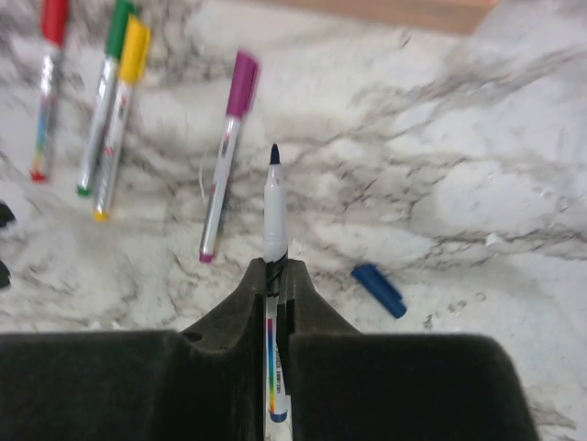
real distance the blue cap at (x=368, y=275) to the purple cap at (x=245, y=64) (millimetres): 153
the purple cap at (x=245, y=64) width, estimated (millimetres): 15
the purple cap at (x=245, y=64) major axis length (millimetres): 39
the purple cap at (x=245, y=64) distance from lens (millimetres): 225
